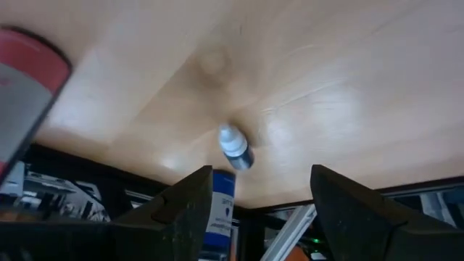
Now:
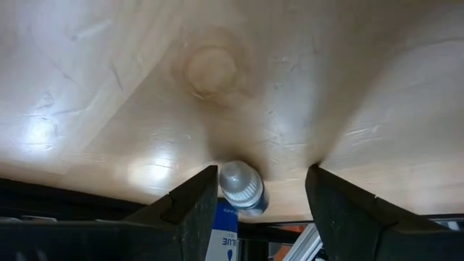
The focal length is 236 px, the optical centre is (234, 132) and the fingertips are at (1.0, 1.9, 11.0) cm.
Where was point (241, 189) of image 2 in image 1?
[231, 140]
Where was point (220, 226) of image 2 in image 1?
[220, 190]
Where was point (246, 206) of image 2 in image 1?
[235, 155]
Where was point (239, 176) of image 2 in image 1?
[230, 131]
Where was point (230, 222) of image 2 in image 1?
[228, 188]
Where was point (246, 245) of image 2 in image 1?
[244, 229]
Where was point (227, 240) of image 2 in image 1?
[225, 200]
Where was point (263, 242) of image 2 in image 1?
[259, 227]
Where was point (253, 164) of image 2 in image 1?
[243, 129]
